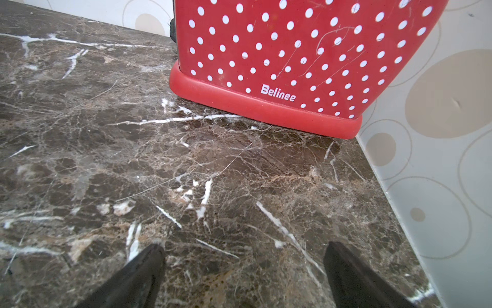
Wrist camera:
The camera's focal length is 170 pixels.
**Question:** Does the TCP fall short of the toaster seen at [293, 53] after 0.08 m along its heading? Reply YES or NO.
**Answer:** YES

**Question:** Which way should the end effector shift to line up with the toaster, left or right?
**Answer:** right

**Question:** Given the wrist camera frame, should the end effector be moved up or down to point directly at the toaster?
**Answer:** up

